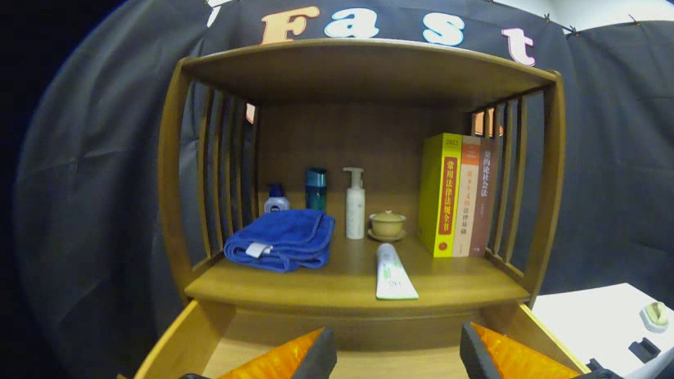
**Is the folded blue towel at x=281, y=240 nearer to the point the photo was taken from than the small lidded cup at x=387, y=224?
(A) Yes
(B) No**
(A) Yes

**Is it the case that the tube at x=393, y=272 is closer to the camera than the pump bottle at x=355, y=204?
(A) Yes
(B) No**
(A) Yes

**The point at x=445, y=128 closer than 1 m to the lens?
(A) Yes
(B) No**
(A) Yes

